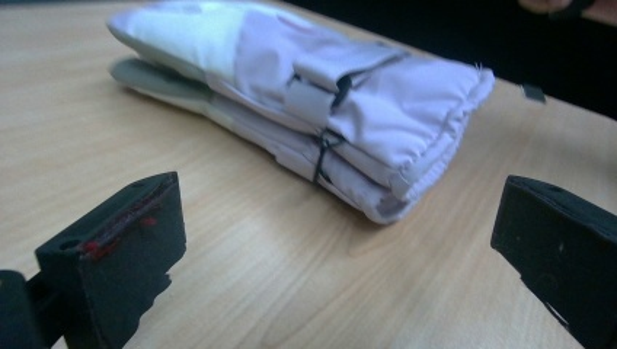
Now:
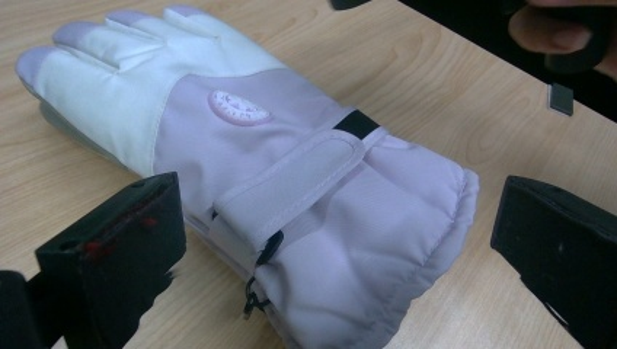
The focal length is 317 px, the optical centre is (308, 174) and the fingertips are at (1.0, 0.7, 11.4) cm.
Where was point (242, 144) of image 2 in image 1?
[305, 46]
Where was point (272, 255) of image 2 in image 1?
[344, 97]
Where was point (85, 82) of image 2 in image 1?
[172, 18]
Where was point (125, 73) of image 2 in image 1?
[206, 13]
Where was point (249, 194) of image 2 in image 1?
[322, 55]
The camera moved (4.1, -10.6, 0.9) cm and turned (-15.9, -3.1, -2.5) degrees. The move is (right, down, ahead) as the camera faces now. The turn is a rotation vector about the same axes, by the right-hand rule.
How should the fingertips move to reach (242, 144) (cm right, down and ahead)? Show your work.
In image 1: (305, 46)
Lens distortion: small
With the camera's turn undone = (305, 46) rotated by (15.9, 3.1, 2.5) degrees = (332, -73)
Shift in y = -73 - 144 = -217 px
Pixels from centre = -73 - 174 = -247 px
Depth = (focal length * move down - pixels from centre * move ahead) / shift = (317 * (-10.6) - (-247) * 0.9) / (-217) = (-3360.2 - (-222.3)) / (-217) = -3137.9 / (-217) = 14.5 cm
Right of the camera = (x - centre x) * depth / focal length = (242 - 308) * 14.5 / 317 = -3.0 cm
Down from the camera = (y - centre y) * depth / focal length = (144 - 174) * 14.5 / 317 = -1.4 cm
From the fingertips = (right, down, depth) - fingertips = (-3.0, -1.4, 14.5) - (1.0, 0.7, 11.4) = (-4.0, -2.1, 3.1) cm
Between the fingers? no
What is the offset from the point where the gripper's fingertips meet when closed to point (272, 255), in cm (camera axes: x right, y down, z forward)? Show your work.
In image 1: (344, 97)
Lens distortion: small
With the camera's turn undone = (344, 97) rotated by (15.9, 3.1, 2.5) degrees = (373, -5)
Shift in y = -5 - 255 = -260 px
Pixels from centre = -5 - 174 = -179 px
Depth = (focal length * move down - pixels from centre * move ahead) / shift = (317 * (-10.6) - (-179) * 0.9) / (-260) = (-3360.2 - (-161.1)) / (-260) = -3199.1 / (-260) = 12.3 cm
Right of the camera = (x - centre x) * depth / focal length = (272 - 308) * 12.3 / 317 = -1.4 cm
Down from the camera = (y - centre y) * depth / focal length = (255 - 174) * 12.3 / 317 = 3.1 cm
From the fingertips = (right, down, depth) - fingertips = (-1.4, 3.1, 12.3) - (1.0, 0.7, 11.4) = (-2.4, 2.4, 0.9) cm
Between the fingers? no
